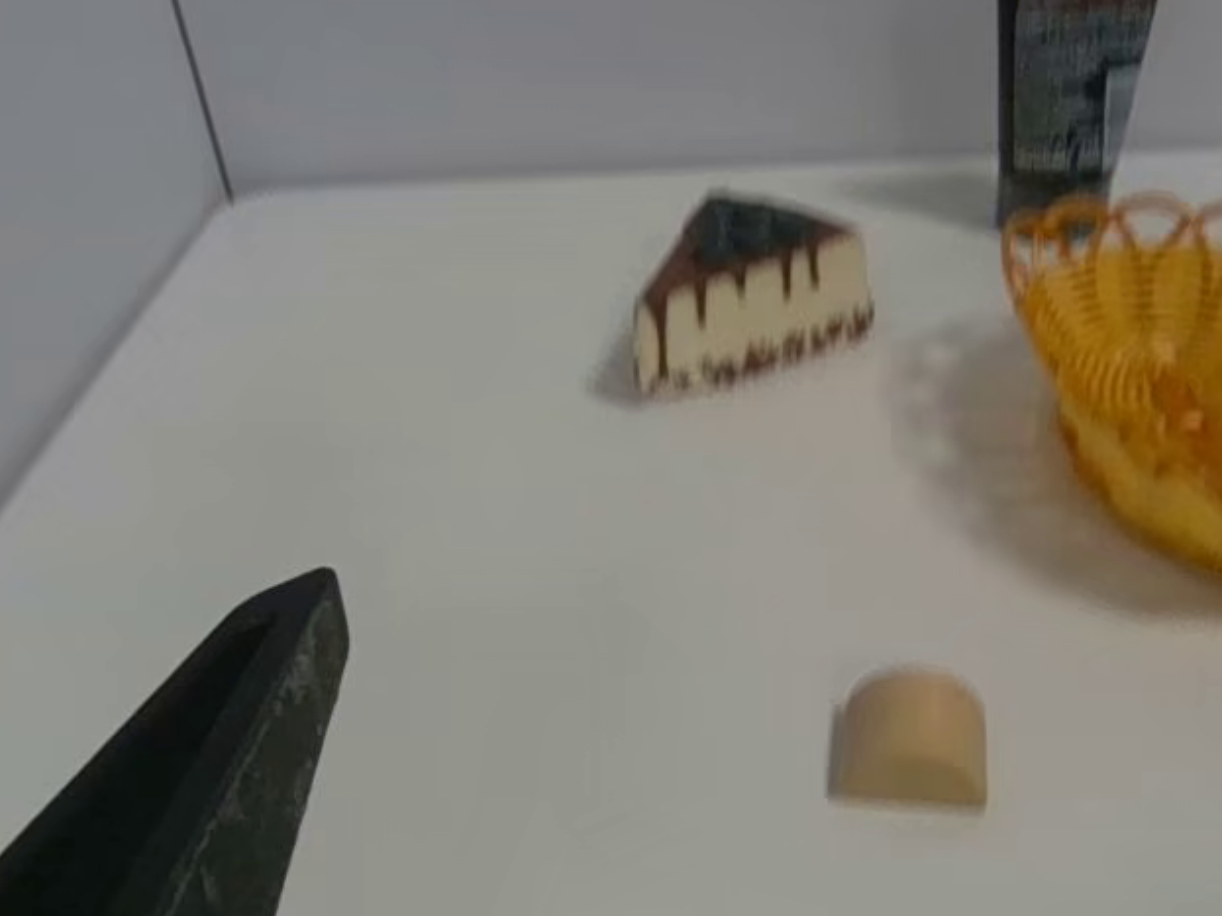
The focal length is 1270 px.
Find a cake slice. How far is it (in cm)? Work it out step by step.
Position in the image: (750, 295)
Edges: (729, 196), (758, 374)
Size in the image = √((758 − 729)² + (374 − 196)²) = 180 px
Physical size ≈ 6.6 cm
Distance from the camera = focal length × physical size / size in the image = 1270 × 6.6 / 180 = 46.6 cm
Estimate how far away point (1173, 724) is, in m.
0.325
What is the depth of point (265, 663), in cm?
10.6
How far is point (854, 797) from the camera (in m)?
0.311
